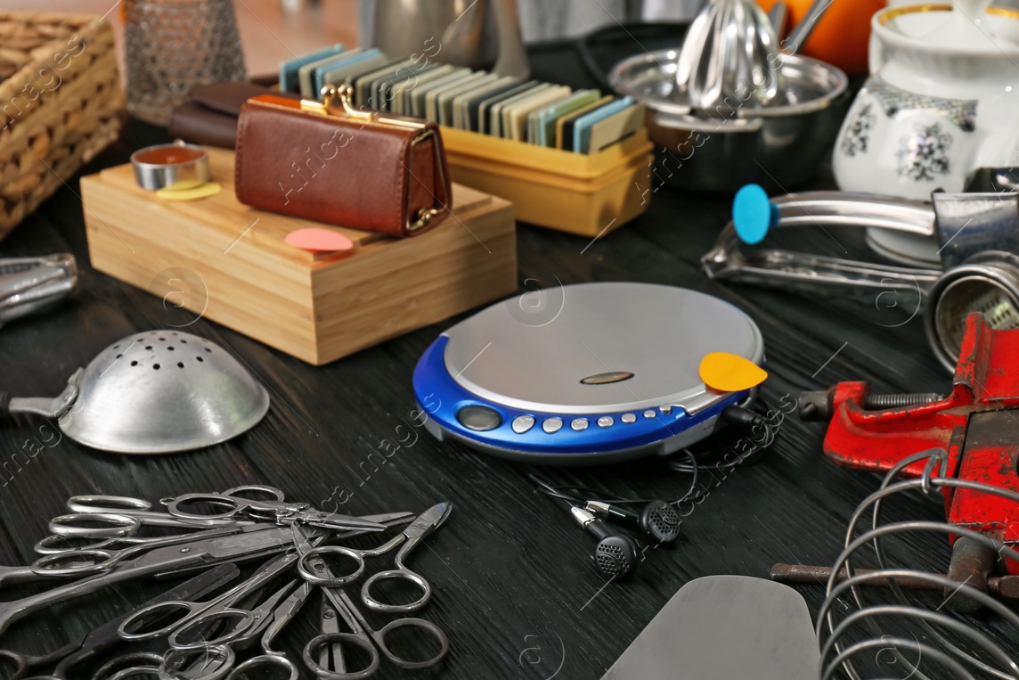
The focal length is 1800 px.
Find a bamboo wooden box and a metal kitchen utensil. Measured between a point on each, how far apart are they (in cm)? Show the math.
Bamboo wooden box: pixel (285, 277), depth ≈ 79.7 cm
Metal kitchen utensil: pixel (976, 258), depth ≈ 80.0 cm
Difference across the image ≈ 30.7 cm
Depth difference = 80.0 - 79.7 = 0.3 cm
Total distance = √(difference across the image² + depth difference²) = √(30.7² + 0.3²) = 30.7 cm
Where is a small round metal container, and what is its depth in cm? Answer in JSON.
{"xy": [740, 130], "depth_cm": 94.2}
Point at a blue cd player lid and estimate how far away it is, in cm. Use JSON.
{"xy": [598, 349], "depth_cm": 76.8}
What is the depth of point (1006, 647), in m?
0.657
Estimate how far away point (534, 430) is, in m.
0.726
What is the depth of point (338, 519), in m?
0.696
